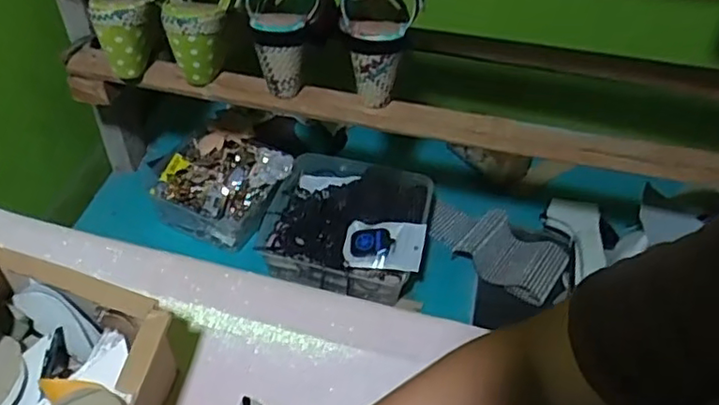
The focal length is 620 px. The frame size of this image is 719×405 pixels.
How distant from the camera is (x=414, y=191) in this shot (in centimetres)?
81.8

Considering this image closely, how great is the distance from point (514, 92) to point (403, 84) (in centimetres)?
16.1

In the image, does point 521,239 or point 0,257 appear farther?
point 521,239

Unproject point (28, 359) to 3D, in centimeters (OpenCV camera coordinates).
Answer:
(-29.7, 14.1, 53.4)

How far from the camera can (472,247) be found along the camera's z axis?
2.683ft

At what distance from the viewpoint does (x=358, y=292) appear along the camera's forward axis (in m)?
0.763

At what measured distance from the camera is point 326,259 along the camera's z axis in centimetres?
76.8

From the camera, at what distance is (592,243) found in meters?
0.831

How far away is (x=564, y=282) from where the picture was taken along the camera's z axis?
0.809 meters

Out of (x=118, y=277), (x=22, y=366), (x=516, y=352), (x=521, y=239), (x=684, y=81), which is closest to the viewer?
(x=516, y=352)

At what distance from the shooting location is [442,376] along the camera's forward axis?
1.321ft

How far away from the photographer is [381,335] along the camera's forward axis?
23.81 inches

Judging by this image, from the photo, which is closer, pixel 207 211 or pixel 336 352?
pixel 336 352

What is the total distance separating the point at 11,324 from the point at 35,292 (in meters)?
0.053

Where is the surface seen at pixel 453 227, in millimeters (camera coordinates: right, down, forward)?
(126, 34, 859)

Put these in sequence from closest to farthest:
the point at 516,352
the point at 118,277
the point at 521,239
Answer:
1. the point at 516,352
2. the point at 118,277
3. the point at 521,239

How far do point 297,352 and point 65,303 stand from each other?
0.713 ft

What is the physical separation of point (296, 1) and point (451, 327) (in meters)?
0.422

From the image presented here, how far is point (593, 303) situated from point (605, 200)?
608 mm

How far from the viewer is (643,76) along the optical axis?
746 mm

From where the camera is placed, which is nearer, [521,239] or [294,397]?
[294,397]

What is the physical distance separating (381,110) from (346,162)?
0.213 m

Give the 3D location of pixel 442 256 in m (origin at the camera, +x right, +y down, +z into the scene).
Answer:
(0.108, 0.071, 0.829)
